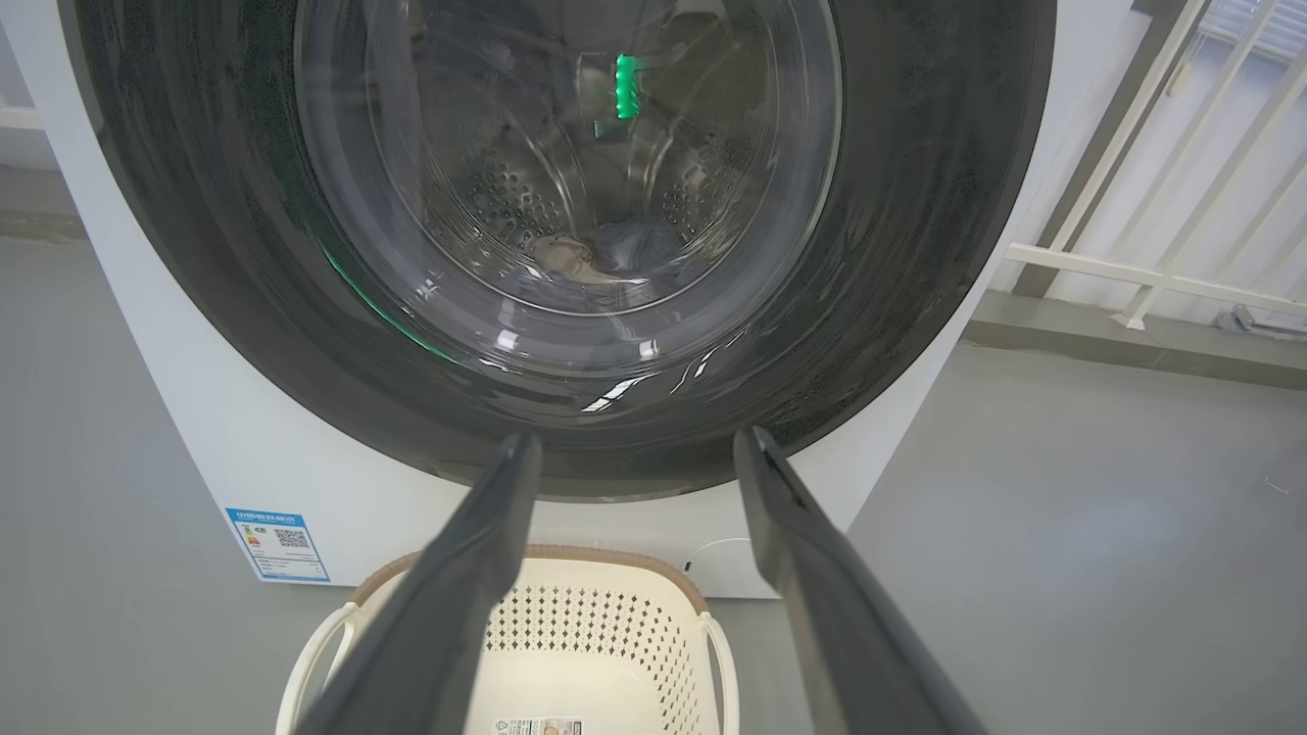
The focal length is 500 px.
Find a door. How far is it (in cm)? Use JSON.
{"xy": [919, 255], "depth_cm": 27.2}
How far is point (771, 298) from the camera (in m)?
0.31
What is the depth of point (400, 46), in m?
0.26
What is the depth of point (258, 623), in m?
0.43
